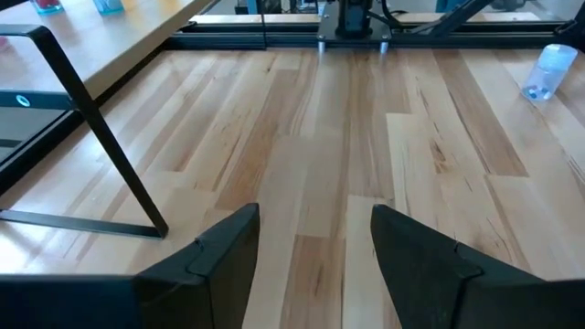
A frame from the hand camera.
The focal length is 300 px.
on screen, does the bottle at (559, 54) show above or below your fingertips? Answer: Above
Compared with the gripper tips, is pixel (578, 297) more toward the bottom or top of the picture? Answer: Bottom
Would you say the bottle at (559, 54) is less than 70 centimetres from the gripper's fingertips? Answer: Yes
